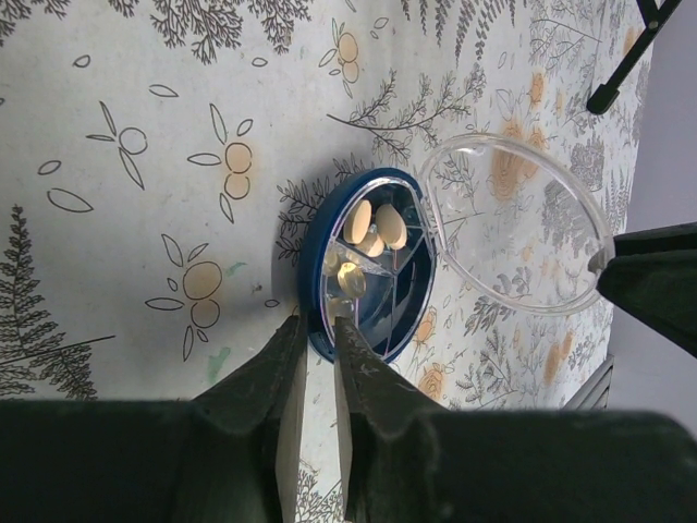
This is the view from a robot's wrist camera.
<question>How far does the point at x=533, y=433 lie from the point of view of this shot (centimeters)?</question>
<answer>around 3.4 cm</answer>
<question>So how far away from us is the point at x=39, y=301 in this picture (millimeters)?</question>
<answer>around 99 mm</answer>
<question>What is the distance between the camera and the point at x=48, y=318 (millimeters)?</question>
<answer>around 101 mm</answer>
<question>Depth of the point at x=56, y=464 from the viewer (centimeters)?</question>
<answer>around 3.0 cm</answer>
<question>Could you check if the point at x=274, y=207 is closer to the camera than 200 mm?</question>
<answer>yes</answer>
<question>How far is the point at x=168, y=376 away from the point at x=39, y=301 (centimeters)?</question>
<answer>around 4.0 cm</answer>
